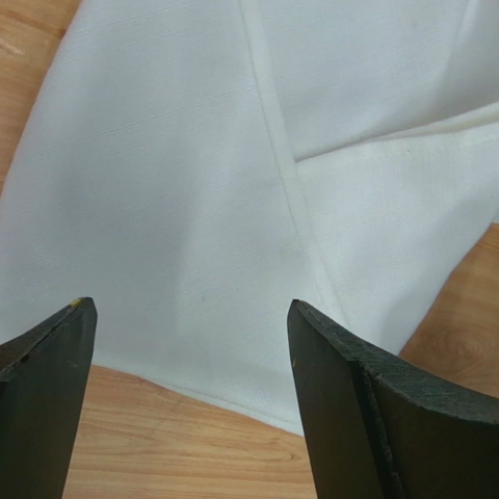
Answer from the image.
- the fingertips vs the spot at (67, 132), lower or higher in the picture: lower
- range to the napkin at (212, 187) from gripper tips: 6.9 centimetres
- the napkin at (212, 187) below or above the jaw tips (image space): above
